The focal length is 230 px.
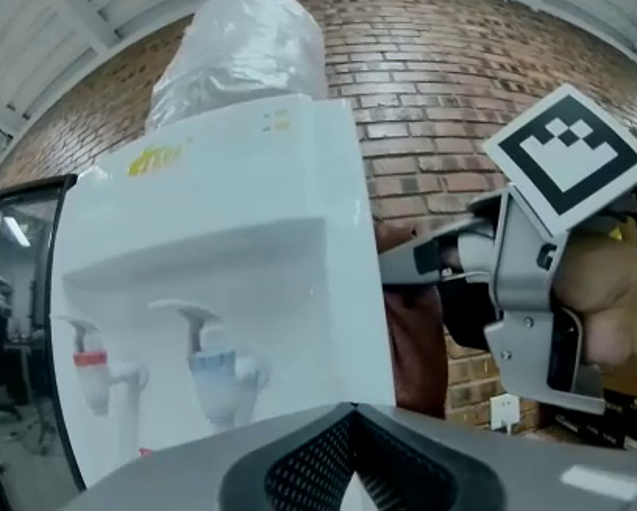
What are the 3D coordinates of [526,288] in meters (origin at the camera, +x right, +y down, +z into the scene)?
(0.093, 0.012, 0.081)

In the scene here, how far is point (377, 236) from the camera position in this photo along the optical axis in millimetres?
197

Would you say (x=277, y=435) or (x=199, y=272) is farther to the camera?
(x=199, y=272)

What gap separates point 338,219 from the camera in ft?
0.44

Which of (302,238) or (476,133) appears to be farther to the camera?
(476,133)

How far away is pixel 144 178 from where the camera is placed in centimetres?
15.9

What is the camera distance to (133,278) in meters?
0.18

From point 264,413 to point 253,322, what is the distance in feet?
0.21

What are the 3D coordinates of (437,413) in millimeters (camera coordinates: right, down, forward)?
(88, 118, 138)

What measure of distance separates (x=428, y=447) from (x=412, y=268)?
11.4cm

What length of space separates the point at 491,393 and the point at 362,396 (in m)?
0.57

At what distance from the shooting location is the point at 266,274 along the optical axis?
0.16 metres

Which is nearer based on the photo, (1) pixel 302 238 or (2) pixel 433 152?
(1) pixel 302 238

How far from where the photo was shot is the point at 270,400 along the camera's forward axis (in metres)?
0.14

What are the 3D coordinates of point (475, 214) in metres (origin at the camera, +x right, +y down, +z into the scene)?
(0.087, -0.025, 0.116)

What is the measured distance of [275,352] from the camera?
149mm

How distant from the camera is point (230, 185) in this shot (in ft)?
0.47

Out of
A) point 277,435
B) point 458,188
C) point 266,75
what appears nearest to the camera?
point 277,435

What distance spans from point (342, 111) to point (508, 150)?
4.22 inches

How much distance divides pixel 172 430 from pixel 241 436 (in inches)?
5.52

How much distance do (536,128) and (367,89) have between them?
2.453 feet

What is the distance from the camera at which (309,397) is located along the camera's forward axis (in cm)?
13.7

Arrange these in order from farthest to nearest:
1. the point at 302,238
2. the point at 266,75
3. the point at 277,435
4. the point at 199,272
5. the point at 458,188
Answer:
the point at 458,188 > the point at 266,75 > the point at 199,272 > the point at 302,238 > the point at 277,435
